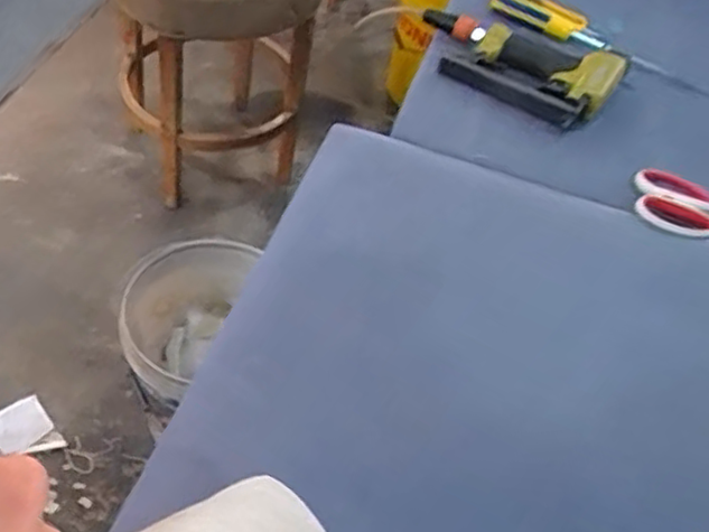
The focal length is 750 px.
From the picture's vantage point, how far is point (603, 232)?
82.4 cm

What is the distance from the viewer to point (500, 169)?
0.905 metres

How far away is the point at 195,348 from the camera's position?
1.399m

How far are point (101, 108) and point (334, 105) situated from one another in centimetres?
64.4

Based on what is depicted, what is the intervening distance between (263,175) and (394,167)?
1.117 meters

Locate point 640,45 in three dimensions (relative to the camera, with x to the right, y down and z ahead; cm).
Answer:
(35.9, -27.9, 108.2)

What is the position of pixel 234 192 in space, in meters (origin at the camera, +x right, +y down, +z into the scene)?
(-0.317, -0.188, 1.935)

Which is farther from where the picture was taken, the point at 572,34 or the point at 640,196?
the point at 572,34

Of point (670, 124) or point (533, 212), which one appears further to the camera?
point (670, 124)

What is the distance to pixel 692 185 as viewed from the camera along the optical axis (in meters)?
0.886

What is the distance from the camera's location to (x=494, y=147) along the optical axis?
929 millimetres

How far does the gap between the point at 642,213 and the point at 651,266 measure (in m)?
0.088

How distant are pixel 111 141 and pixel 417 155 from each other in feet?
4.346

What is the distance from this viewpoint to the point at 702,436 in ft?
2.254

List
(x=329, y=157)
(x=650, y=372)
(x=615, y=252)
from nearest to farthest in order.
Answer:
(x=650, y=372), (x=615, y=252), (x=329, y=157)

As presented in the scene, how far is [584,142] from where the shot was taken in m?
0.944

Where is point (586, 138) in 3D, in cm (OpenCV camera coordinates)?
(26.1, -14.4, 94.9)

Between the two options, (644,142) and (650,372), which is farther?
(644,142)

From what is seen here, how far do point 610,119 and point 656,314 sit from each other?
331mm

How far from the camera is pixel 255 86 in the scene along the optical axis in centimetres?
205.5

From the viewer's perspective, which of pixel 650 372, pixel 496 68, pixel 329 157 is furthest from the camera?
pixel 496 68

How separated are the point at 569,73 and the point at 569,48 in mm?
77

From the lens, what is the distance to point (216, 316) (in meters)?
1.374
